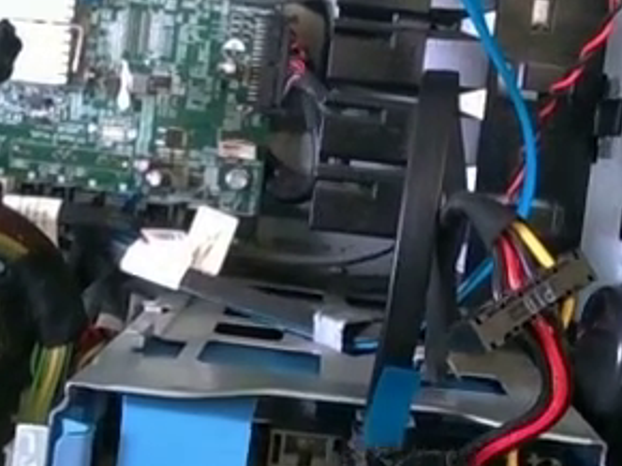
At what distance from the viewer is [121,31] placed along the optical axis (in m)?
0.301

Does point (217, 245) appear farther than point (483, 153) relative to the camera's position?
Yes

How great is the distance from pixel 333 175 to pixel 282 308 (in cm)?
4.1

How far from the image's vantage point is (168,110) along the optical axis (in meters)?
0.305

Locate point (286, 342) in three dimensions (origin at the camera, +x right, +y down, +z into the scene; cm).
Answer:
(-0.6, 2.9, 22.8)

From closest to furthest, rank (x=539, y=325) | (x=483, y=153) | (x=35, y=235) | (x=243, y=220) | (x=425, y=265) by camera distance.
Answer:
1. (x=539, y=325)
2. (x=425, y=265)
3. (x=483, y=153)
4. (x=35, y=235)
5. (x=243, y=220)

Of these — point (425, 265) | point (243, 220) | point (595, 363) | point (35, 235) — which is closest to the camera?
point (425, 265)

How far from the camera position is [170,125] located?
1.001 ft

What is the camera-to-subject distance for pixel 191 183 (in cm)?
30.8

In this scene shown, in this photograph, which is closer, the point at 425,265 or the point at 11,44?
the point at 425,265

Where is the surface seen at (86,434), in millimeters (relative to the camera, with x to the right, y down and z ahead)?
(-44, 40, 173)

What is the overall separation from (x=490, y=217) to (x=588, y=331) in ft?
0.248

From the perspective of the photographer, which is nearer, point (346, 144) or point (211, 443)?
point (211, 443)

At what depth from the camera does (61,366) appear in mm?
245

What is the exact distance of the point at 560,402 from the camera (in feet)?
0.483

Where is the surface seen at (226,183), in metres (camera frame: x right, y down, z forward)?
(-0.030, -0.018, 0.307)

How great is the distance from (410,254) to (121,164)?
17.2 centimetres

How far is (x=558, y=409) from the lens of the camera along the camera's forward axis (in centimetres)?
14.8

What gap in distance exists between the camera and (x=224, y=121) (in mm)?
305

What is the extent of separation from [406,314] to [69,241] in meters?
0.131

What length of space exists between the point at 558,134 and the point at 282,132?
0.381 feet

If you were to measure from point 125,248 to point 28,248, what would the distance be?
0.092ft

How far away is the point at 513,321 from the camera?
0.136 metres
